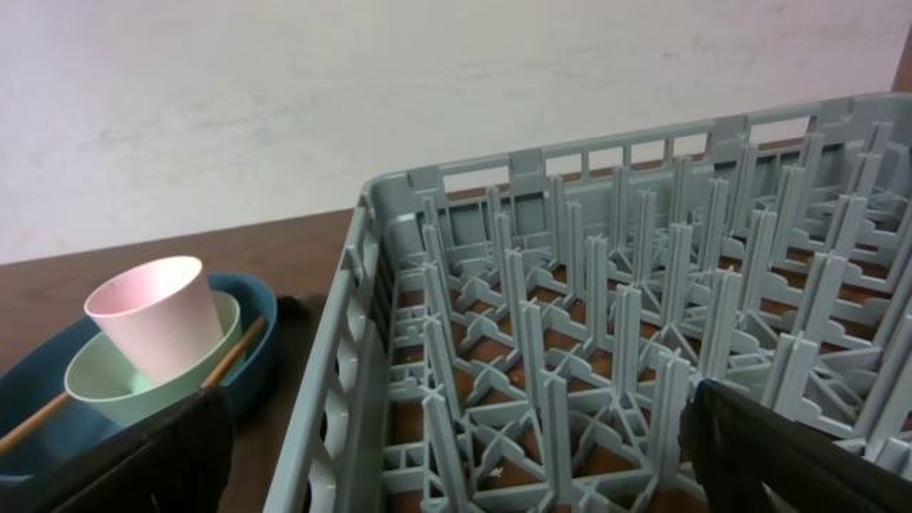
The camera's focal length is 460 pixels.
Operator: I want to know the distance between the gripper fingertips and the chopstick @ <43, 415>. I need it in centimetres.
Robot: 34.0
Operator: tool tip to the small pink cup, distance please
I need it in centimetres.
Robot: 28.8
